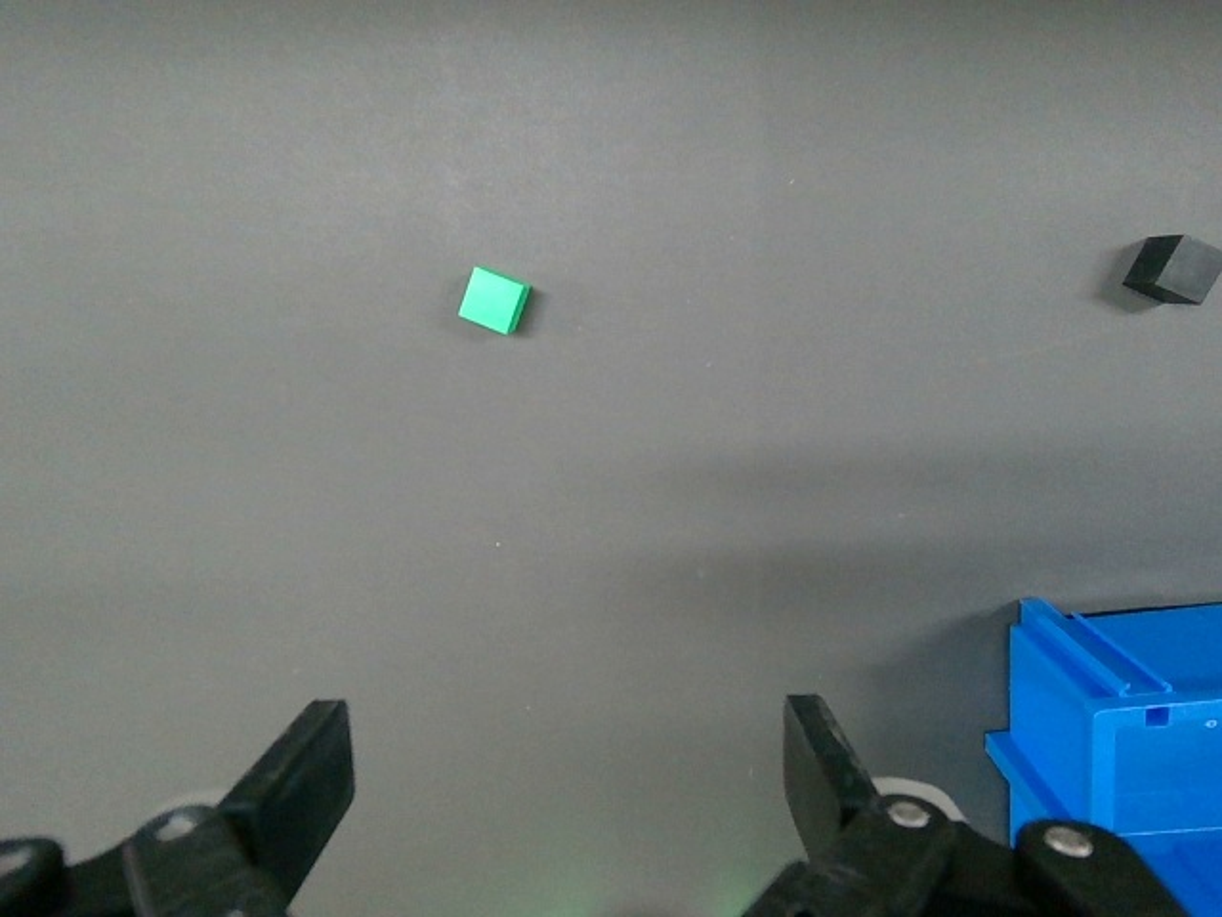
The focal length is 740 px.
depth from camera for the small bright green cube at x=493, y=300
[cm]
roughly 50.1 centimeters
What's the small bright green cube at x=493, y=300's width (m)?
roughly 0.039 meters
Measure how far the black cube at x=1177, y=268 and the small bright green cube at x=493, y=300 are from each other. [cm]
roughly 44.3 centimeters
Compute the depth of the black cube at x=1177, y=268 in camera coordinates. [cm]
roughly 46.9 centimeters
